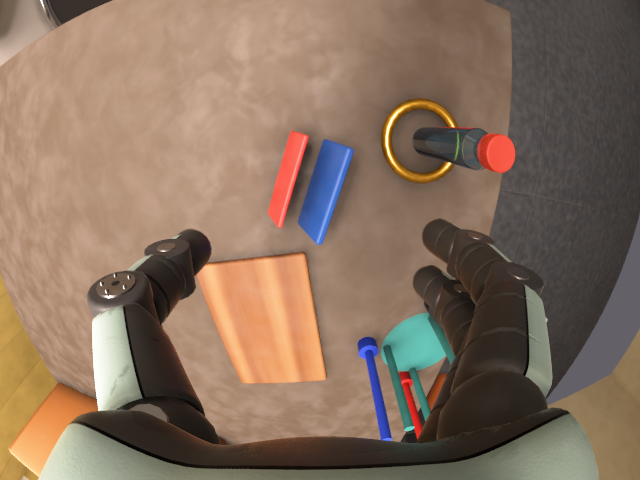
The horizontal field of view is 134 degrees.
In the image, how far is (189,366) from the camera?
38.9cm

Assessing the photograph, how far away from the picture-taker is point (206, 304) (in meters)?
0.339

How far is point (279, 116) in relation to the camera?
0.833 feet

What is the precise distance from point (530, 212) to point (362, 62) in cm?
142.7

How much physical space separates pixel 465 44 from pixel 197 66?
293 millimetres

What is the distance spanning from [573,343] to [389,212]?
282.6 cm

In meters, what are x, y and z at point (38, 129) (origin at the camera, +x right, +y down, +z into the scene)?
(-0.428, -0.168, 0.230)

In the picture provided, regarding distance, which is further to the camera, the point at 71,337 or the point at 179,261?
the point at 71,337

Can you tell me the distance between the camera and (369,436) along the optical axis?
1.584 ft

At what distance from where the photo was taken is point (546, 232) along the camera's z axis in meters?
1.204

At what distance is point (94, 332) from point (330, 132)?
0.838ft

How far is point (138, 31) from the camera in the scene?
7.97 inches

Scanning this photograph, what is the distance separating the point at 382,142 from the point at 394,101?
4.7 centimetres

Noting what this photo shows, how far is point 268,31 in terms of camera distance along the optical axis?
21.8 centimetres

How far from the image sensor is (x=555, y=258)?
50.08 inches

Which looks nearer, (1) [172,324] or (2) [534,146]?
(1) [172,324]

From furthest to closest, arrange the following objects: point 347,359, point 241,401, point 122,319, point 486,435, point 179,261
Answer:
point 241,401, point 347,359, point 179,261, point 122,319, point 486,435

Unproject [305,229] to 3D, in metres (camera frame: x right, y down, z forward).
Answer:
(-0.015, -0.011, 0.275)

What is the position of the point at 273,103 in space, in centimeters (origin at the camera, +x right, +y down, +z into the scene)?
(-4.7, -13.7, 24.9)

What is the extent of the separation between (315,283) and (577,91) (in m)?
1.794

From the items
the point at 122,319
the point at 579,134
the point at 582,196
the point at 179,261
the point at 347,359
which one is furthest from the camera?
the point at 582,196

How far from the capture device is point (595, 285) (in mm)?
1386

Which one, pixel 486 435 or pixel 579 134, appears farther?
pixel 579 134
